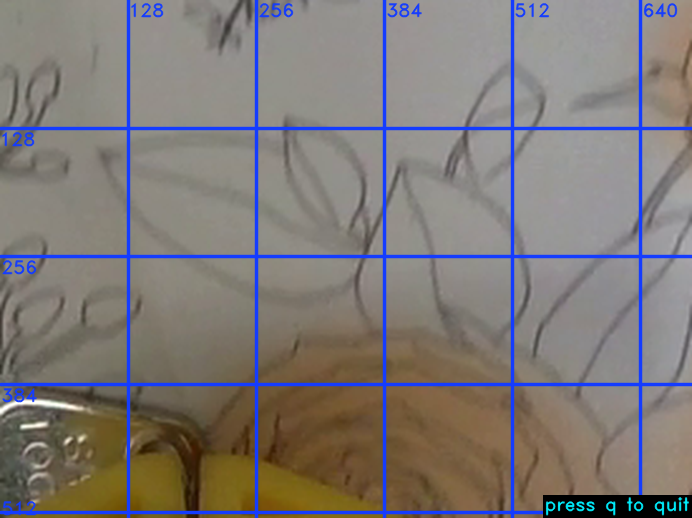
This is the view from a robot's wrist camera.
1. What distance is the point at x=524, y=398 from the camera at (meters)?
around 0.097 m
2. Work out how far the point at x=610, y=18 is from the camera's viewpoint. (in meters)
around 0.086 m
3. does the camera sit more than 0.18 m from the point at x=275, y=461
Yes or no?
no
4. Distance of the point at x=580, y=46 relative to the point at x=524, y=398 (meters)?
around 0.033 m
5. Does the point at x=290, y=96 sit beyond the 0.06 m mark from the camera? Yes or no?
yes
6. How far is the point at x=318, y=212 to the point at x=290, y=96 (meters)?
around 0.011 m
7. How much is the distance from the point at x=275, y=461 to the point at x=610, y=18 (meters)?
around 0.052 m
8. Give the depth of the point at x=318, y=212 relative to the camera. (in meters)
around 0.092 m
